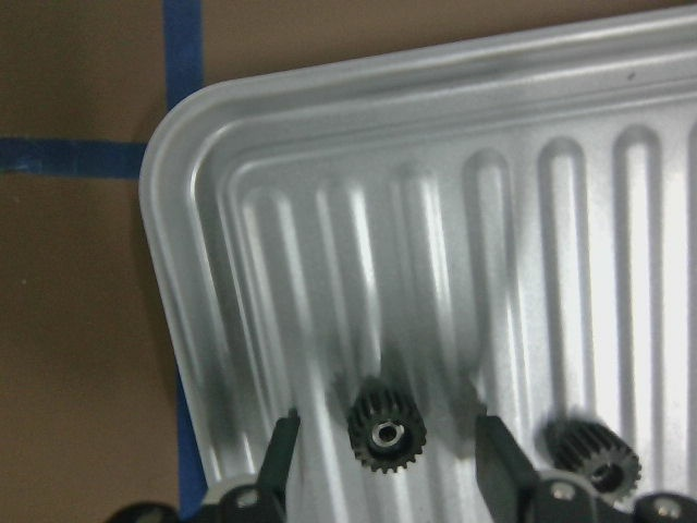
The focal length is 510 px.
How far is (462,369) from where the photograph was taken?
15.2cm

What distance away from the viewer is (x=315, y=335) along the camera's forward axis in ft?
0.49

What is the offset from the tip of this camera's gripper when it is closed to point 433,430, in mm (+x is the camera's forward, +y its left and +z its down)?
(-4, -14, -5)

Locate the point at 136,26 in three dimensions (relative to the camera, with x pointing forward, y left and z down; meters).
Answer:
(0.133, 0.056, -0.062)

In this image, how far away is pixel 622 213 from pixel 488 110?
48 millimetres

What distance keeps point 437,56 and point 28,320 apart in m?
0.14

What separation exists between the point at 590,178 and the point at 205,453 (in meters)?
0.14

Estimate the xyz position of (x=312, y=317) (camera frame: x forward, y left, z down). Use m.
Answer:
(0.149, 0.011, 0.016)

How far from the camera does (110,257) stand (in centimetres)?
14.6

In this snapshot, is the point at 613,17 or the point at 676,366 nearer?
the point at 613,17

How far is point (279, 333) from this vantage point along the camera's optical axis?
15.0 centimetres

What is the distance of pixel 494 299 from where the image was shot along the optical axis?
0.483ft

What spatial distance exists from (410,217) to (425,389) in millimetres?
53

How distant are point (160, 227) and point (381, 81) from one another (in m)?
0.07

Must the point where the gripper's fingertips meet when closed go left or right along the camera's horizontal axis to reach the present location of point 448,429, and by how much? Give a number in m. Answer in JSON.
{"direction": "right", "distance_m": 0.018}

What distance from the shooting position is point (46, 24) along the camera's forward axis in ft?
0.43

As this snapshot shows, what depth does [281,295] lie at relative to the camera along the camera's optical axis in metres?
0.15

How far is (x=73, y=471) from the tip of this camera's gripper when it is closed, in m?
0.10

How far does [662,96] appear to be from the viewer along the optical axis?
0.14 m

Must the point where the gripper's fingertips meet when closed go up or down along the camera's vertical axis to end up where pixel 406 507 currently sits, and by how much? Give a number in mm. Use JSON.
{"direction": "down", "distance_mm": 21}

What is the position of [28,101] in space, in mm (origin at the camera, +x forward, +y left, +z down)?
(137, 87, -43)

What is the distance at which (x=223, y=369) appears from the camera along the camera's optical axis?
5.93 inches

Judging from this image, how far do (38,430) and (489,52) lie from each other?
0.567 ft
